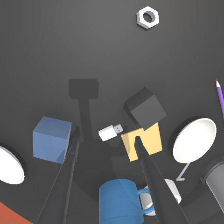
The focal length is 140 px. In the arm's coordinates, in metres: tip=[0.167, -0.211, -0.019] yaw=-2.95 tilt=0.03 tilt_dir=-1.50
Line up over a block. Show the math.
Block: pixel (145, 108)
Going straight down, the gripper lands at: (104, 120)
Gap right in the image: about 0.050 m
Gap up in the image: about 0.035 m
Image right, in the arm's axes = (cos(yaw), sin(yaw)) = (cos(-2.95), sin(-2.95)) = (-0.982, -0.190)
Image up, in the arm's axes = (-sin(yaw), cos(yaw)) = (0.190, -0.982)
Move = gap right * image right + gap up * image up = 0.050 * (-0.982, -0.190) + 0.035 * (0.190, -0.982) = (-0.042, -0.044) m
New position = tip + move = (0.167, -0.211) + (-0.042, -0.044) = (0.125, -0.255) m
Distance to move = sqrt((-0.042)^2 + (-0.044)^2) = 0.061 m
Lined up before moving (within 0.02 m)? 0.061 >= 0.02, so no
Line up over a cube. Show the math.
Cube: pixel (51, 139)
Going straight down, the gripper lands at: (104, 120)
Gap right in the image: about -0.071 m
Gap up in the image: about -0.004 m
Image right, in the arm's axes = (cos(yaw), sin(yaw)) = (cos(-2.95), sin(-2.95)) = (-0.982, -0.190)
Image up, in the arm's axes = (-sin(yaw), cos(yaw)) = (0.190, -0.982)
Move = gap right * image right + gap up * image up = -0.071 * (-0.982, -0.190) + (-0.004) * (0.190, -0.982) = (0.069, 0.017) m
New position = tip + move = (0.167, -0.211) + (0.069, 0.017) = (0.236, -0.194) m
Distance to move = sqrt(0.069^2 + 0.017^2) = 0.071 m
Lined up before moving (within 0.02 m)? 0.071 >= 0.02, so no
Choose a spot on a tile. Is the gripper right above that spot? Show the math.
Tile: pixel (147, 139)
Going straight down, the gripper lands at: (104, 120)
Gap right in the image: about 0.074 m
Gap up in the image: about -0.036 m
Image right, in the arm's axes = (cos(yaw), sin(yaw)) = (cos(-2.95), sin(-2.95)) = (-0.982, -0.190)
Image up, in the arm's axes = (-sin(yaw), cos(yaw)) = (0.190, -0.982)
Move = gap right * image right + gap up * image up = 0.074 * (-0.982, -0.190) + (-0.036) * (0.190, -0.982) = (-0.080, 0.021) m
New position = tip + move = (0.167, -0.211) + (-0.080, 0.021) = (0.087, -0.190) m
Distance to move = sqrt((-0.080)^2 + 0.021^2) = 0.083 m
Lined up (within 0.02 m)? 0.083 >= 0.02, so no
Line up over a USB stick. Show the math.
USB stick: pixel (110, 132)
Going straight down, the gripper lands at: (104, 120)
Gap right in the image: about 0.008 m
Gap up in the image: about -0.015 m
Image right, in the arm's axes = (cos(yaw), sin(yaw)) = (cos(-2.95), sin(-2.95)) = (-0.982, -0.190)
Image up, in the arm's axes = (-sin(yaw), cos(yaw)) = (0.190, -0.982)
Move = gap right * image right + gap up * image up = 0.008 * (-0.982, -0.190) + (-0.015) * (0.190, -0.982) = (-0.011, 0.013) m
New position = tip + move = (0.167, -0.211) + (-0.011, 0.013) = (0.156, -0.198) m
Distance to move = sqrt((-0.011)^2 + 0.013^2) = 0.017 m
Lined up before moving (within 0.02 m)? 0.017 < 0.02, so yes
